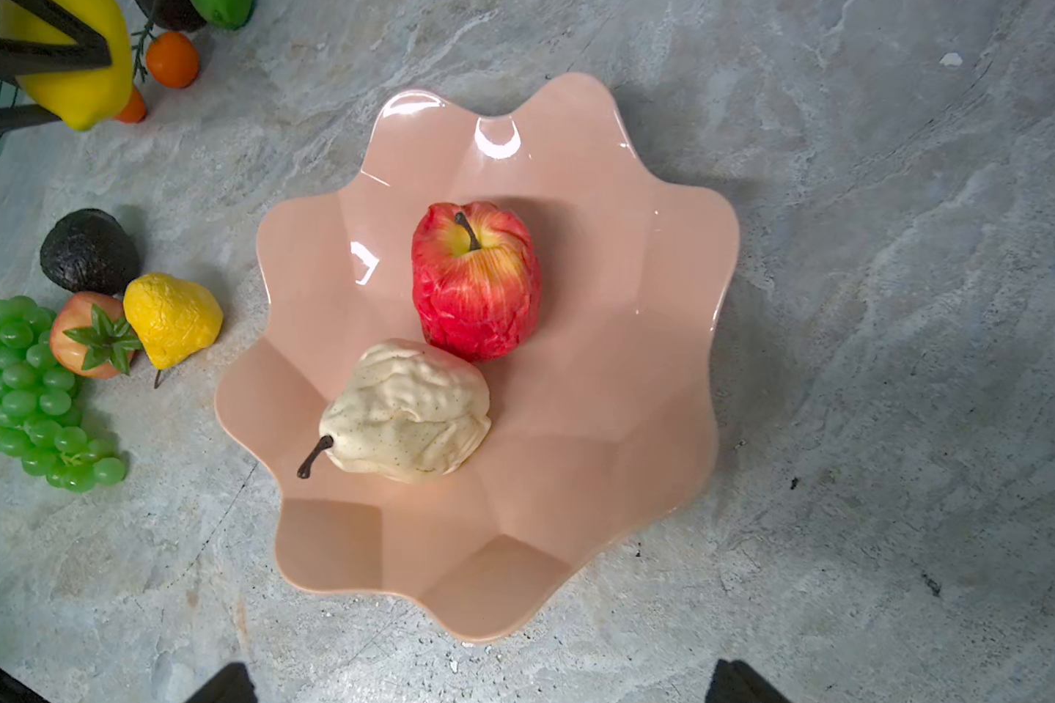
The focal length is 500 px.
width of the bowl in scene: 9 inches
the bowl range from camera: 10 inches
